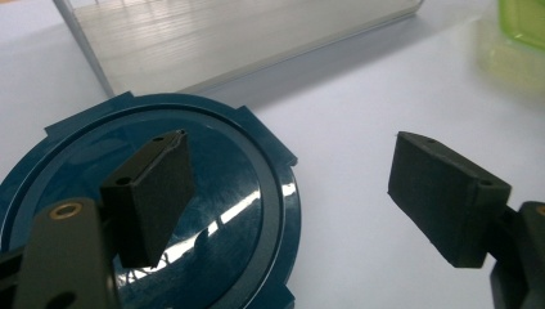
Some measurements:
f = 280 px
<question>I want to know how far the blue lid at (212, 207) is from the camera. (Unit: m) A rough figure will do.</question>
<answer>0.14</answer>
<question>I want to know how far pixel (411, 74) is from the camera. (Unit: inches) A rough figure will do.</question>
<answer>12</answer>
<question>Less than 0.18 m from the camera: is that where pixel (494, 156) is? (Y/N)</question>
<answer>N</answer>
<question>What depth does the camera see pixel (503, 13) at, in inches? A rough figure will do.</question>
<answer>12</answer>
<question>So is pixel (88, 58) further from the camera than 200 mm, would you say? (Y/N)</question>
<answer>Y</answer>
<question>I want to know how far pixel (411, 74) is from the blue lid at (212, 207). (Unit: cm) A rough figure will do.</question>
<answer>28</answer>
